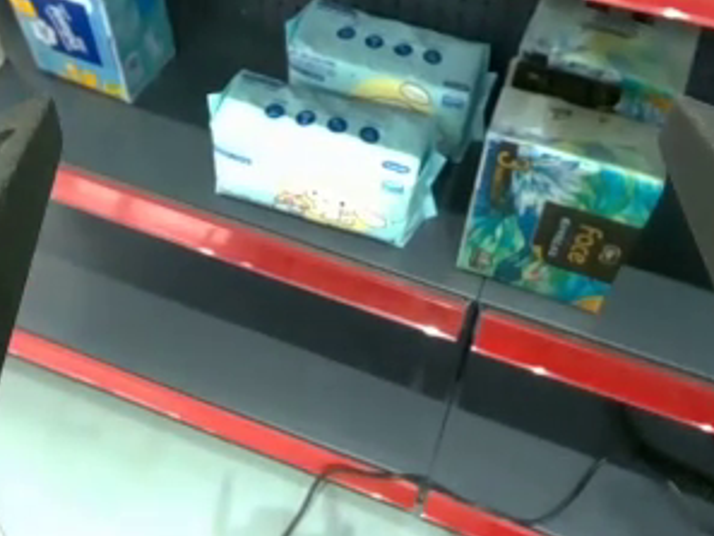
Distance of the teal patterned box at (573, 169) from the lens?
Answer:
57.5 cm.
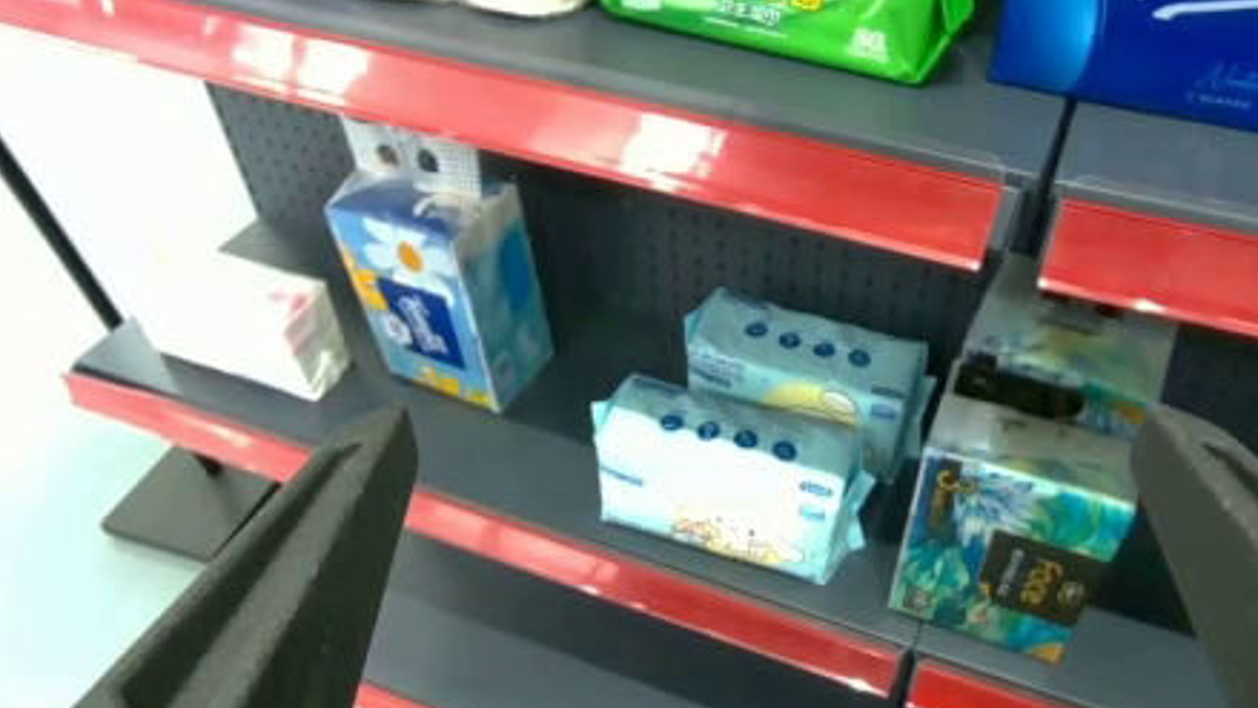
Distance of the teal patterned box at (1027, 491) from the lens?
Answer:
57.6 cm.
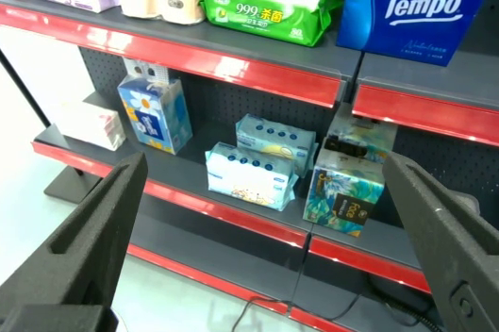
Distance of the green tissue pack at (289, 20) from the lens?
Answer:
44.8 cm.
